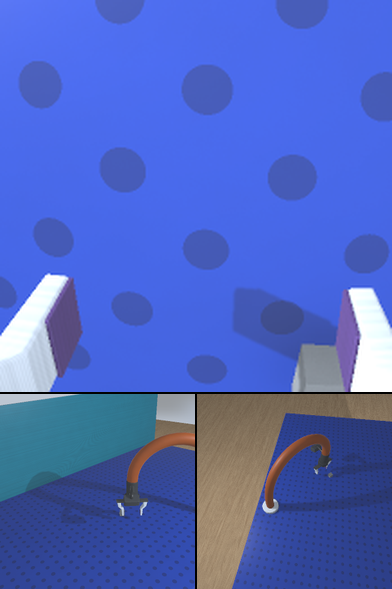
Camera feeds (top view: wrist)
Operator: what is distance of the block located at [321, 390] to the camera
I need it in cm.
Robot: 15.6 cm.
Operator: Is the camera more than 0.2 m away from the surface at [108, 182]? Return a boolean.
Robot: false
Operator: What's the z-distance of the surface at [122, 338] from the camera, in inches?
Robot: I'd say 7.2 in.
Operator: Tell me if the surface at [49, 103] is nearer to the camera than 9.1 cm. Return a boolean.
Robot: false
